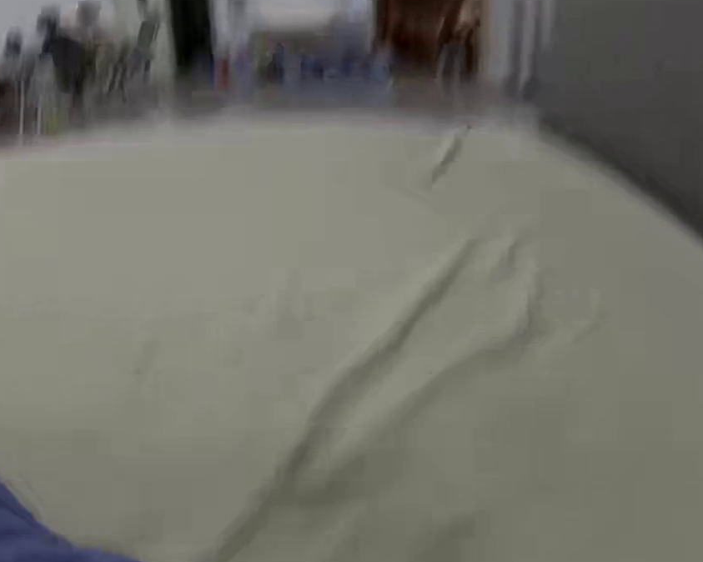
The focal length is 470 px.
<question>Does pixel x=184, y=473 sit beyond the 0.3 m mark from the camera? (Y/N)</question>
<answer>N</answer>
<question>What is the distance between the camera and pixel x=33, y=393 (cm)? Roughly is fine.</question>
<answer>27 cm</answer>
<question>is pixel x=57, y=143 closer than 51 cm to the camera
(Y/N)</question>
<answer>N</answer>
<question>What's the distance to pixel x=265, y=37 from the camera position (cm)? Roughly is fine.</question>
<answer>595 cm</answer>
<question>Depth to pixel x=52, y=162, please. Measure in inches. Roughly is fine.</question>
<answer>29 in</answer>
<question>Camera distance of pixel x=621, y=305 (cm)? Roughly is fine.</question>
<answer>41 cm</answer>
